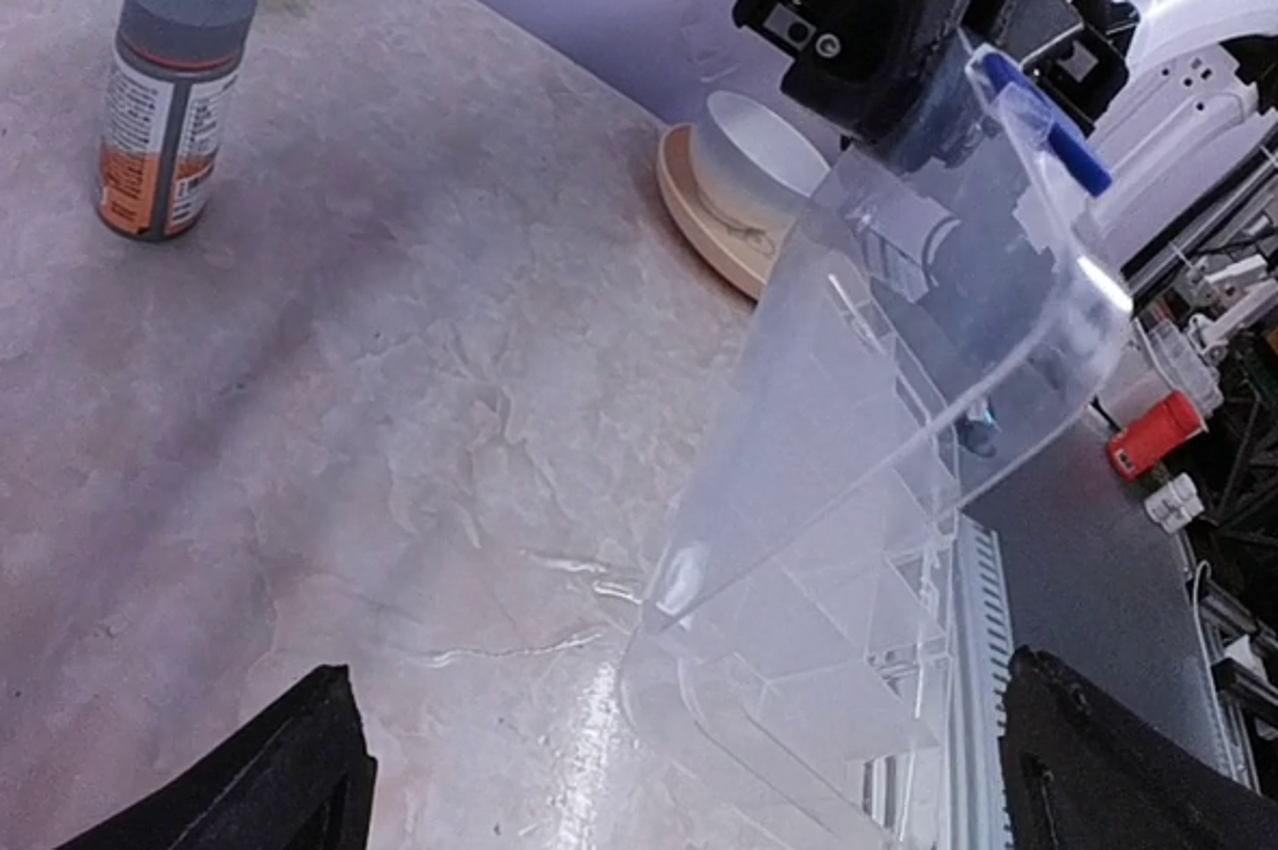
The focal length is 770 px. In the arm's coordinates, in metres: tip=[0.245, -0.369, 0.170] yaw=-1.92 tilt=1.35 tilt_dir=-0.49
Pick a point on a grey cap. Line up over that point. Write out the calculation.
Grey cap: pixel (188, 7)
Going straight down, the gripper lands at: (392, 845)
Offset right in the image ≈ -0.165 m
Offset up in the image ≈ 0.194 m
Image right, in the arm's axes = (cos(yaw), sin(yaw)) = (cos(-1.92), sin(-1.92)) = (-0.342, -0.940)
Image up, in the arm's axes = (-sin(yaw), cos(yaw)) = (0.940, -0.342)
Move = offset right × image right + offset up × image up = -0.165 × (-0.342, -0.940) + 0.194 × (0.940, -0.342) = (0.239, 0.089) m
New position = tip + move = (0.245, -0.369) + (0.239, 0.089) = (0.484, -0.280) m
Distance to move = √(0.239² + 0.089²) = 0.255 m
Lined up to begin with (within 0.02 m)? 0.255 ≥ 0.02, so no
